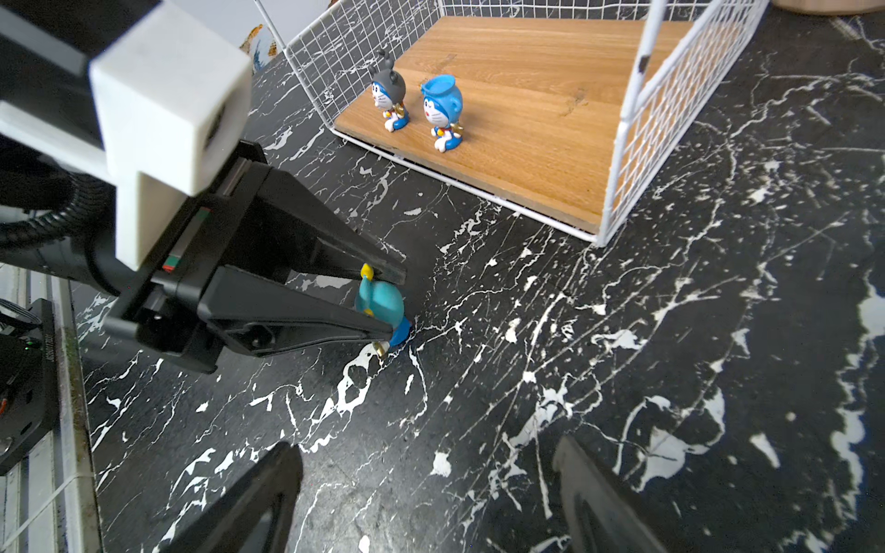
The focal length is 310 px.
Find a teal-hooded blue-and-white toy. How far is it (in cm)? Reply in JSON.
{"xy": [444, 102], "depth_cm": 21.6}
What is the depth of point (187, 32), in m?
0.064
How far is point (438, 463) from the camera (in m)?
0.158
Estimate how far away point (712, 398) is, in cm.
13.6
